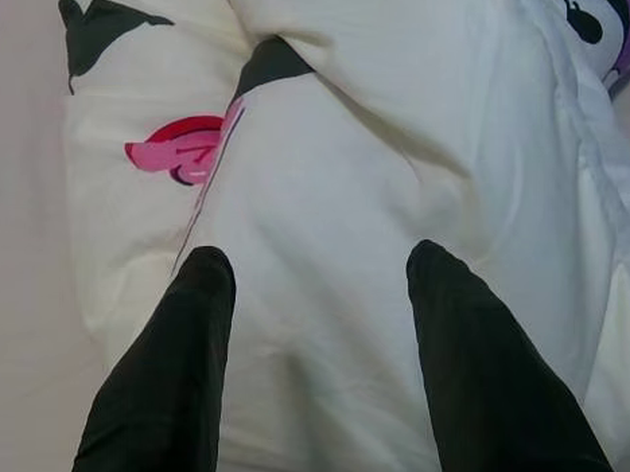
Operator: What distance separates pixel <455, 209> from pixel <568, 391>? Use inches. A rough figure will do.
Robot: 4 in
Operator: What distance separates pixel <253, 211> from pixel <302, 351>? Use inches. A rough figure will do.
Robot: 2 in
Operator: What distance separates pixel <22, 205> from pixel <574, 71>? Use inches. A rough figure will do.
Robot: 14 in
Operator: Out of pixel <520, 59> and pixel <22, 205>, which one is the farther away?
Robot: pixel <22, 205>
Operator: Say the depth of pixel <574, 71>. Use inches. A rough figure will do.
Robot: 8 in
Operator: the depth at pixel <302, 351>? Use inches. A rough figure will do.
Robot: 8 in
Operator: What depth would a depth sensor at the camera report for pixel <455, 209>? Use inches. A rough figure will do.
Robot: 7 in
